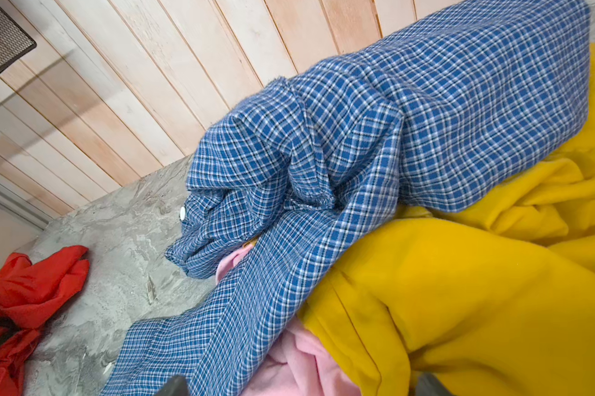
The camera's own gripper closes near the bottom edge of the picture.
**Question:** What is the fingertip distance to the yellow cloth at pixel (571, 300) in cm? Leave out the unit.
**Answer:** 12.3

